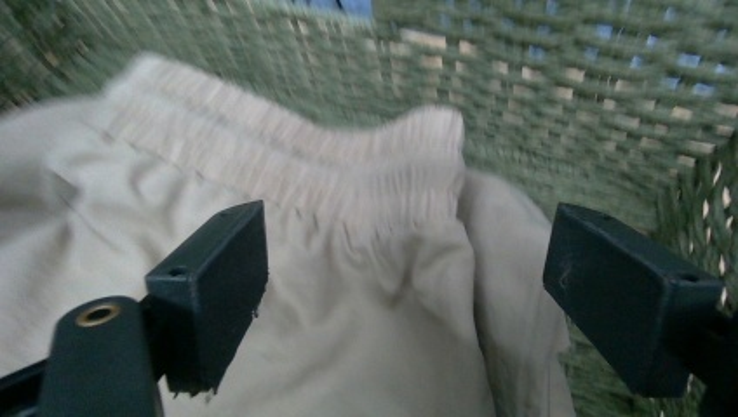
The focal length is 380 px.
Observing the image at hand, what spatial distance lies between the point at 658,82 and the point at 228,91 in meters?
0.175

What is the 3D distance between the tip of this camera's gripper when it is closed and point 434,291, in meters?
0.027

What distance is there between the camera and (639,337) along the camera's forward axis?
2.69 inches

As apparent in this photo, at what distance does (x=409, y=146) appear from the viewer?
14.6 centimetres

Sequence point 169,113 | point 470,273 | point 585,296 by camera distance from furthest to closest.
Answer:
1. point 169,113
2. point 470,273
3. point 585,296

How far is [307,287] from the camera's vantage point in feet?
0.512

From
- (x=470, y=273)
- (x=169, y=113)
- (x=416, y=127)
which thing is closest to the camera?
(x=470, y=273)

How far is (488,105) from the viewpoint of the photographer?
0.175 metres

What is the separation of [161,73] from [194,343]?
0.517ft

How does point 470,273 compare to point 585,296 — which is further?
point 470,273

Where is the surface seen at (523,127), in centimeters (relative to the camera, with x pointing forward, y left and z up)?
(17.9, -7.3, 3.8)

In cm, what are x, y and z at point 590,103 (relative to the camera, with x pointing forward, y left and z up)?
(15.2, -9.0, 4.3)

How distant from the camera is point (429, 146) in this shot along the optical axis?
14.0 cm

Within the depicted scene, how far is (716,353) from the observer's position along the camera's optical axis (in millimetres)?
61

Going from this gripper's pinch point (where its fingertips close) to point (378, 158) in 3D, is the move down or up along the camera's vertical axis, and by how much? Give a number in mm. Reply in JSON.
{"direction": "up", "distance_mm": 27}

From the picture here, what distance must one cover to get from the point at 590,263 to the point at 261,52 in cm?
19.2

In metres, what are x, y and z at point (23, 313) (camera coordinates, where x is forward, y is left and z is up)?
(0.146, 0.134, -0.041)

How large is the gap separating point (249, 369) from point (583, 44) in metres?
0.176

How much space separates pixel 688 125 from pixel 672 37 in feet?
0.140

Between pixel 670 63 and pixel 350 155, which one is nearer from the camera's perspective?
pixel 670 63

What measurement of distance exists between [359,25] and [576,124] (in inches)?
4.12

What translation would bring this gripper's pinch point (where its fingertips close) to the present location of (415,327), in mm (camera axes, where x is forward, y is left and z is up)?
(20, -7, -35)

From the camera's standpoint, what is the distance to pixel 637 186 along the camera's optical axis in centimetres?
18.2

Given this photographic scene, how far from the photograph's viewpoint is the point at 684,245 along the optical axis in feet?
0.492

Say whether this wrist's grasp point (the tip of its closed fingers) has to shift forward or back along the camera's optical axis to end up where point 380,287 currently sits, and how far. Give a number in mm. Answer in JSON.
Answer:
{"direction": "forward", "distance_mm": 34}

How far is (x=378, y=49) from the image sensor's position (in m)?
0.172

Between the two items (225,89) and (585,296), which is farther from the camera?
(225,89)
